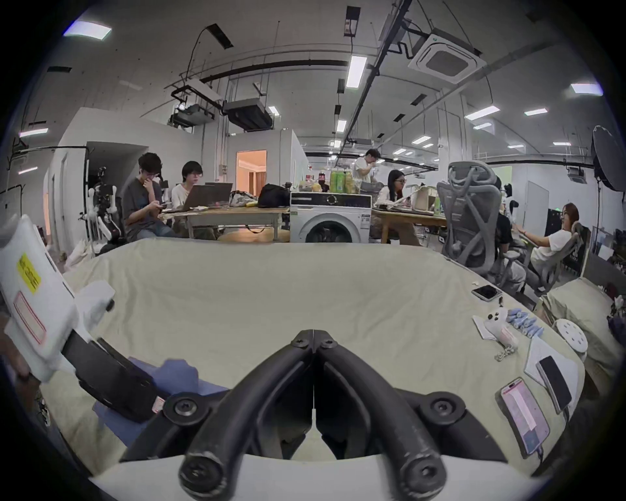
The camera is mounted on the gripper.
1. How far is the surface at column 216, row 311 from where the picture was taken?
Somewhere near 0.376m.
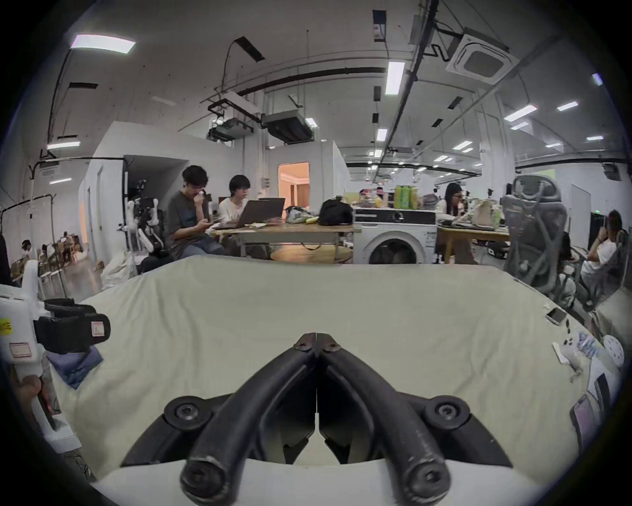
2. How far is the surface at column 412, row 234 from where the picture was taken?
Somewhere near 1.142m.
